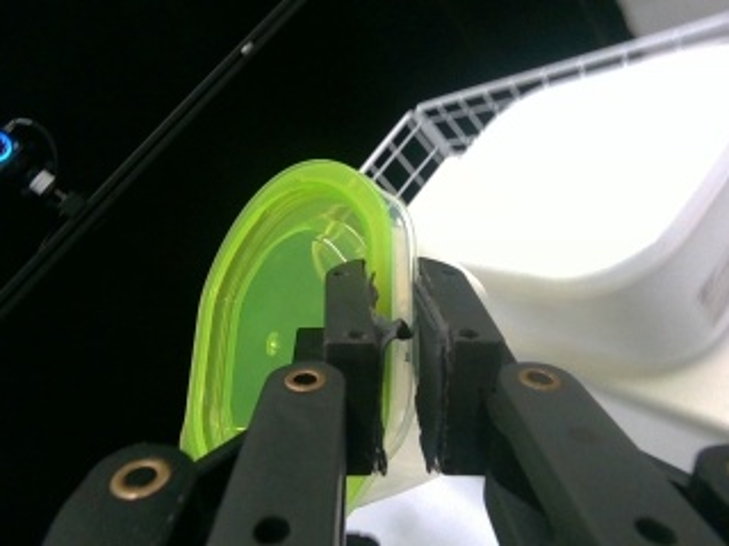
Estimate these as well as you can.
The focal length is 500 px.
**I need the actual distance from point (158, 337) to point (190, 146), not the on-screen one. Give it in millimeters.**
About 438 millimeters.

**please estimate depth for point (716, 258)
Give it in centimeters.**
Around 15.7 centimeters.

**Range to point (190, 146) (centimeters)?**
Point (190, 146) sits about 108.4 centimeters away.

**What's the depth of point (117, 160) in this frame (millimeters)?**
That's 1032 millimeters.

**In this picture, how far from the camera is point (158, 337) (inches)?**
Maybe 43.9 inches.

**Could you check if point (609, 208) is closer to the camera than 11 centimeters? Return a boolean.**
false

